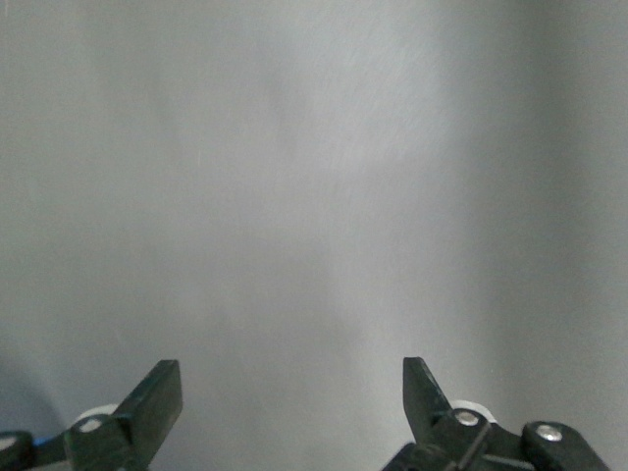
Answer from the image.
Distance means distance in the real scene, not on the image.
> Kindly provide the distance between point x=323, y=352 and point x=386, y=132. Roughly is fine.
21 centimetres.
> So how far is point x=435, y=259 from point x=565, y=288? Roughly is fine.
12 centimetres.
> Depth to point x=185, y=454, please. Roughly is fine.
37 centimetres.
> Work out how far point x=265, y=437 is from point x=44, y=58. Roughly is fine.
40 centimetres.
> Estimate how far from the lens point x=44, y=58 is. Roughly is fine.
34 centimetres.
> How far from the camera would you say point x=565, y=288 is? Roughly is fine.
33 centimetres.
> Estimate how far from the lens point x=386, y=132 is. Roughly is fine.
33 centimetres.
